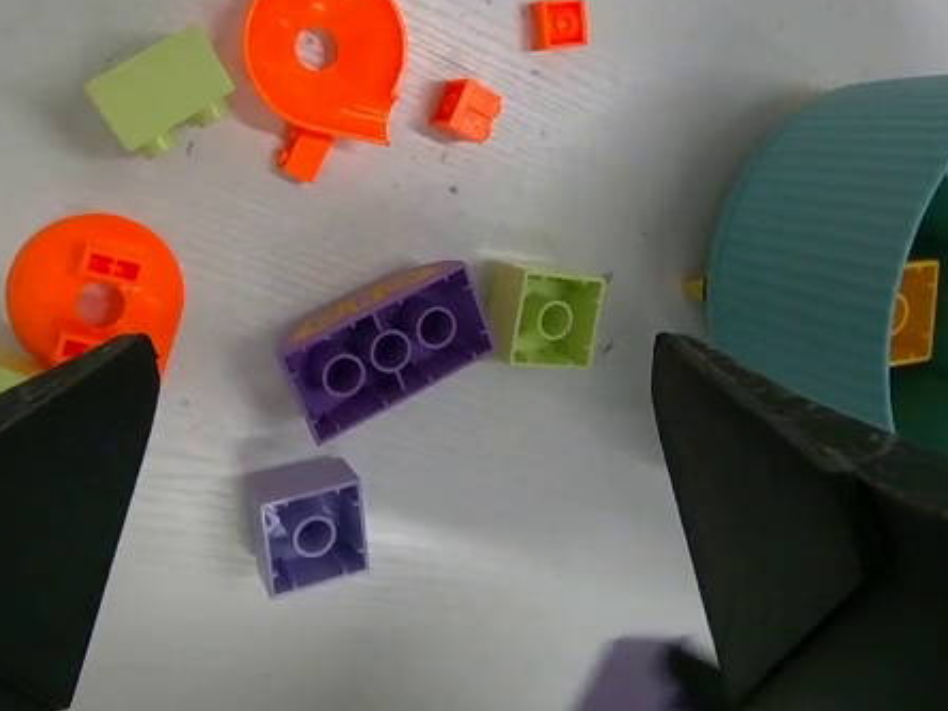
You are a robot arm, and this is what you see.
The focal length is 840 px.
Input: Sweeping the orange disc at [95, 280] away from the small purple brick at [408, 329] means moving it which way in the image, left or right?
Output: left
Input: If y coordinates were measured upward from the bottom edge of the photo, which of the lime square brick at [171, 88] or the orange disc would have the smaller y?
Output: the orange disc
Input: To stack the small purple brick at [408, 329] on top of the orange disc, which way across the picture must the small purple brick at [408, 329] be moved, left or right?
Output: left
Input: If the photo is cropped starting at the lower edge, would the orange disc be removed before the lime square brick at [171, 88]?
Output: yes
